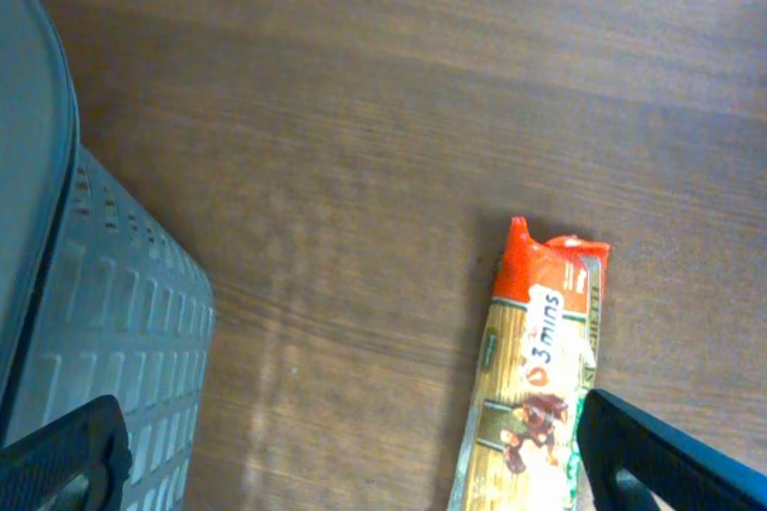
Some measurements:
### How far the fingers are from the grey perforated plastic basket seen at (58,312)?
4.3 inches.

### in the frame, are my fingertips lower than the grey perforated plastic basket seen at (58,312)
Yes.

